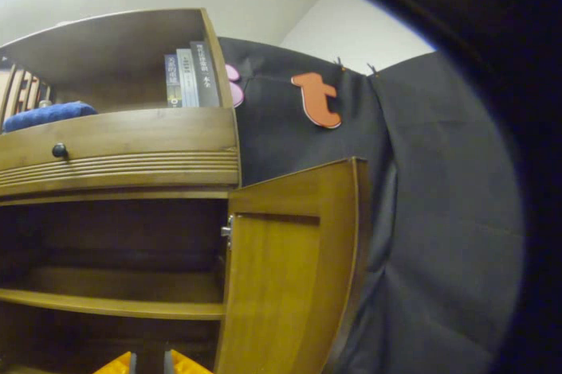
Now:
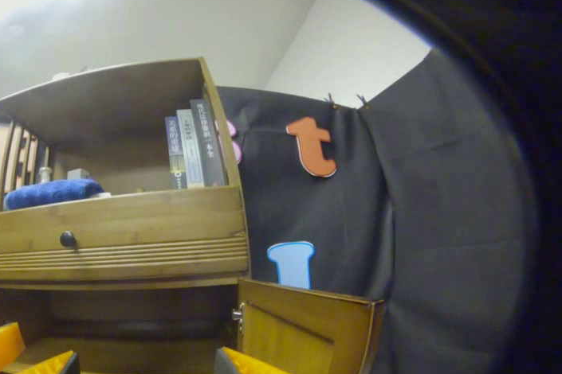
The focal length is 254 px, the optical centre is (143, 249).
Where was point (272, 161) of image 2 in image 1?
[274, 106]
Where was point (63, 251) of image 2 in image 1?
[54, 163]
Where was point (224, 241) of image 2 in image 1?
[214, 154]
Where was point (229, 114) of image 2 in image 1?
[231, 60]
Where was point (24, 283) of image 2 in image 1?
[16, 199]
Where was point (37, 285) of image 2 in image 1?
[28, 200]
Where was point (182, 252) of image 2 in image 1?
[171, 162]
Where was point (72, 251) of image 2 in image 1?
[63, 162]
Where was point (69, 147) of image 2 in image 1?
[70, 86]
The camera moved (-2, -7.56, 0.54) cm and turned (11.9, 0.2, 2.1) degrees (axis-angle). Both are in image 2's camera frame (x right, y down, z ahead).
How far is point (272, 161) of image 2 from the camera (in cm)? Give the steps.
Match in image 1: (274, 106)
Lens distortion: too large to triangulate
Depth ≈ 76.7 cm
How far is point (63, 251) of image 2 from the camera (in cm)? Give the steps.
Match in image 1: (54, 163)
Lens distortion: too large to triangulate
Depth ≈ 39.9 cm
